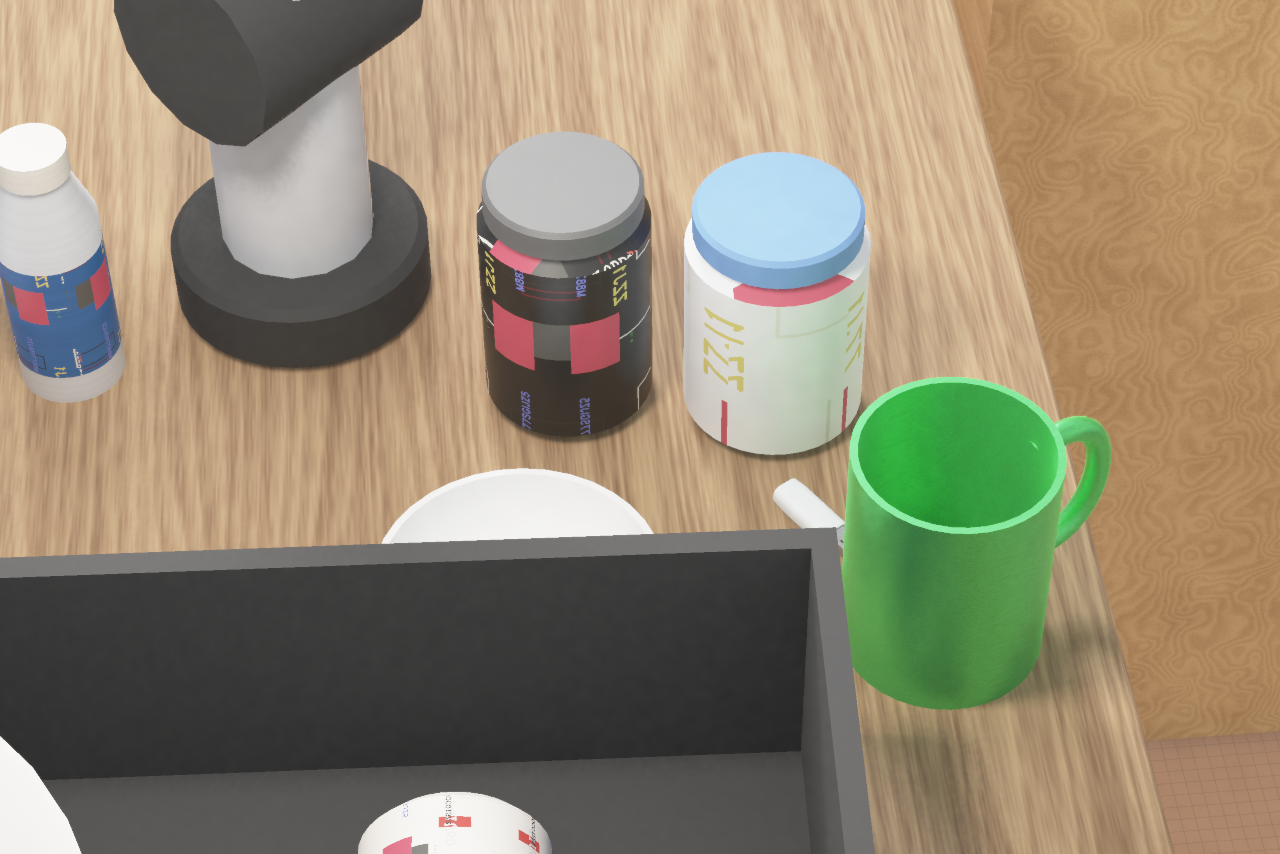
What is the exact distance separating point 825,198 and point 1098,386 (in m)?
0.787

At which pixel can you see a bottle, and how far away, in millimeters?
(55, 270), 1212 millimeters

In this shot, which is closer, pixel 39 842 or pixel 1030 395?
pixel 39 842

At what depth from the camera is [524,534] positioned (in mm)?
1198

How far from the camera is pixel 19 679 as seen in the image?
1078mm

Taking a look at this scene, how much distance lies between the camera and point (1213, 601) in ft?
6.916

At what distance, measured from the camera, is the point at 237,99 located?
1.172m

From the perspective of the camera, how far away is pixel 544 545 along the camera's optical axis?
1.046m

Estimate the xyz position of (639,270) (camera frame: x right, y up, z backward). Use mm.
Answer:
(0, 64, -1197)

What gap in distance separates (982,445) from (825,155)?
268mm

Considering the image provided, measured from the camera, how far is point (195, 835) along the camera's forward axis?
43.44 inches

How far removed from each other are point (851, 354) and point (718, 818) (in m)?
0.214

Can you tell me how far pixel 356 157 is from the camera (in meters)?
1.246

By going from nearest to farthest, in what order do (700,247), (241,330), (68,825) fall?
(68,825) → (700,247) → (241,330)

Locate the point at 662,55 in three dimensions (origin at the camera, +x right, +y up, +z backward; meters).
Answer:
(0.011, 0.180, -1.427)

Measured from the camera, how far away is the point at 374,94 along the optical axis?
1408mm

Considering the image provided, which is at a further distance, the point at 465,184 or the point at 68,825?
the point at 465,184

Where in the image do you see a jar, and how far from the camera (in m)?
[566,283], 1.178 m

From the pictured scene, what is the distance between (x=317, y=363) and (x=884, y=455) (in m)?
0.271
